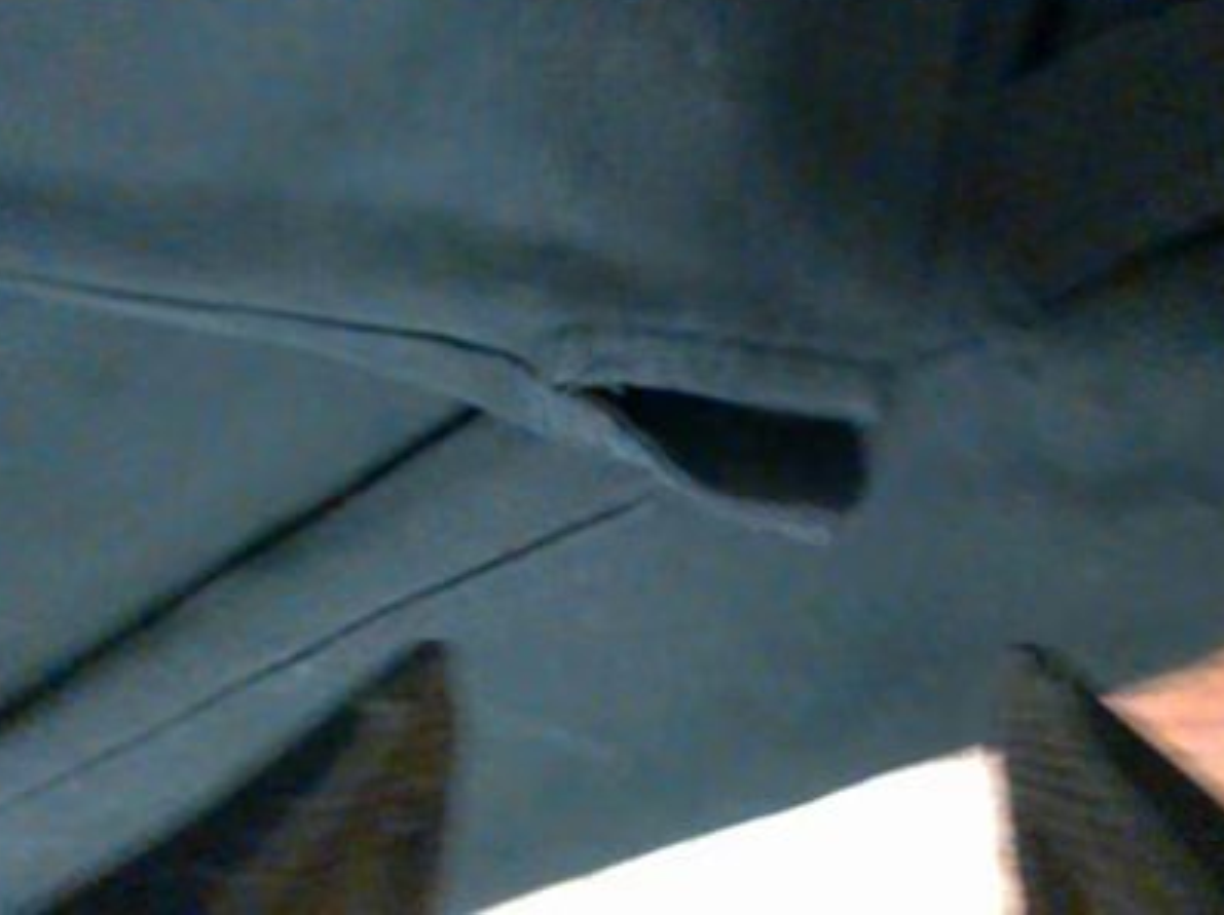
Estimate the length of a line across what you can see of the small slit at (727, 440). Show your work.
Physical size ≈ 1.3 cm
Edges: (719, 490), (734, 405)
Size in the image = √((734 − 719)² + (490 − 405)²) = 86 px
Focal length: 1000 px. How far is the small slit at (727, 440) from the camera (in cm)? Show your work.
Distance from the camera = focal length × physical size ÷ size in the image = 1000 × 1.3 ÷ 86 = 15.1 cm
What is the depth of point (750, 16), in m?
0.141
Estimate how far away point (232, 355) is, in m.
0.164
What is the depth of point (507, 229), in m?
0.151
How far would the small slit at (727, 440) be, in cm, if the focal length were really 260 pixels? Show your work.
Distance from the camera = focal length × physical size ÷ size in the image = 260 × 1.3 ÷ 86 = 3.9 cm
